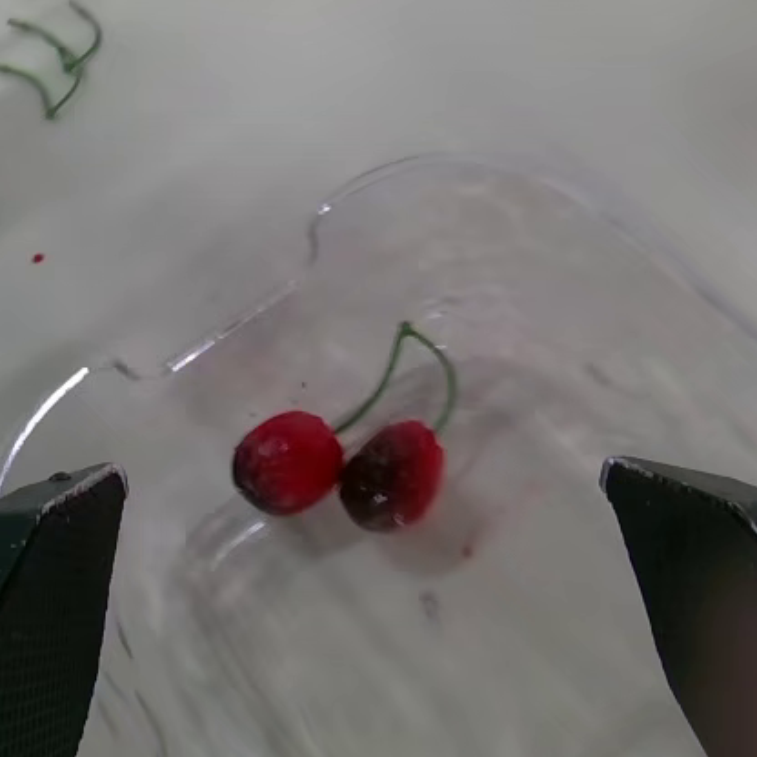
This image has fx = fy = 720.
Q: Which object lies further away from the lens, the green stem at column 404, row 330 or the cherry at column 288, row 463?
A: Probably the green stem.
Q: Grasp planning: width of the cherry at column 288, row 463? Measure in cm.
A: Somewhere near 3 centimeters.
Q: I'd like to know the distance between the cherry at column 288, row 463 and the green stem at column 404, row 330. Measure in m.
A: Roughly 0.06 meters in a straight line.
